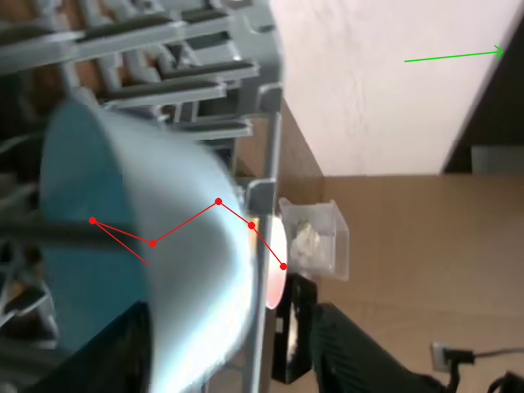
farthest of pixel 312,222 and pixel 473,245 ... pixel 473,245
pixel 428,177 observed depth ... 1153 mm
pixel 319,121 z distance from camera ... 834 mm
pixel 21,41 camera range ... 133 mm
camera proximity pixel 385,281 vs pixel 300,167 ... pixel 300,167
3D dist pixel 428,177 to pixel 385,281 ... 350 mm
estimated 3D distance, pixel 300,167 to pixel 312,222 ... 171 mm
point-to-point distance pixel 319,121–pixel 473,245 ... 624 mm
